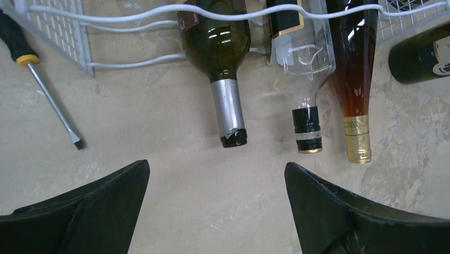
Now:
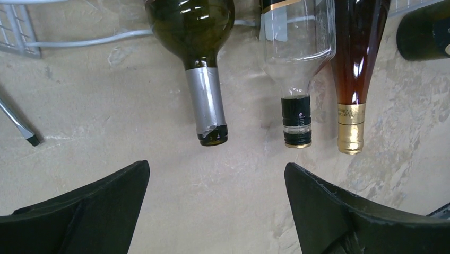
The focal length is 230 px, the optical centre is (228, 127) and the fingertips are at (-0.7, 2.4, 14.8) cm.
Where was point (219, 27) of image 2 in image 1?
[238, 50]
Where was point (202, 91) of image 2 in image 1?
[225, 99]
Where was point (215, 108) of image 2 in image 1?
[236, 113]
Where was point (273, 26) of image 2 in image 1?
[281, 48]
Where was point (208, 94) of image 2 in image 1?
[230, 101]
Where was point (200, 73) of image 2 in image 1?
[223, 84]
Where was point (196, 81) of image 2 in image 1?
[219, 91]
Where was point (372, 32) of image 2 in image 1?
[365, 53]
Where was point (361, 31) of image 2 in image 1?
[355, 53]
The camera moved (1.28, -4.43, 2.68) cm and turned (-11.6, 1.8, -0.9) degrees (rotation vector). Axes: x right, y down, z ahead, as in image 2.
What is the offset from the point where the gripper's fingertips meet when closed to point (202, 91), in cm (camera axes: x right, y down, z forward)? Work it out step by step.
Same point in image 1: (225, 99)
Lens distortion: small
Without the rotation = (225, 99) rotated by (11.6, -1.8, 0.9) degrees = (218, 50)
Parallax in y = 50 - 91 = -41 px
Pixels from centre = 50 - 127 = -77 px
Depth = (focal length * move down - pixels from centre * move ahead) / parallax = (230 * (-4.43) - (-77) * 2.68) / (-41) = (-1018.9 - (-206.36)) / (-41) = -812.54 / (-41) = 19.8 cm
Right of the camera = (x - centre x) * depth / focal length = (202 - 228) * 19.8 / 230 = -2.2 cm
Down from the camera = (y - centre y) * depth / focal length = (91 - 127) * 19.8 / 230 = -3.1 cm
Offset = (right, down, depth) - fingertips = (-2.2, -3.1, 19.8) - (-0.7, 2.4, 14.8) = (-1.5, -5.5, 5.0) cm
Between the fingers? no
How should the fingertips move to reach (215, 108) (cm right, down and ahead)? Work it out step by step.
Same point in image 1: (236, 113)
Lens distortion: small
Without the rotation = (236, 113) rotated by (11.6, -1.8, 0.9) degrees = (229, 65)
Parallax in y = 65 - 108 = -43 px
Pixels from centre = 65 - 127 = -62 px
Depth = (focal length * move down - pixels from centre * move ahead) / parallax = (230 * (-4.43) - (-62) * 2.68) / (-43) = (-1018.9 - (-166.16)) / (-43) = -852.74 / (-43) = 19.8 cm
Right of the camera = (x - centre x) * depth / focal length = (215 - 228) * 19.8 / 230 = -1.1 cm
Down from the camera = (y - centre y) * depth / focal length = (108 - 127) * 19.8 / 230 = -1.6 cm
Offset = (right, down, depth) - fingertips = (-1.1, -1.6, 19.8) - (-0.7, 2.4, 14.8) = (-0.4, -4.0, 5.0) cm
Between the fingers? no
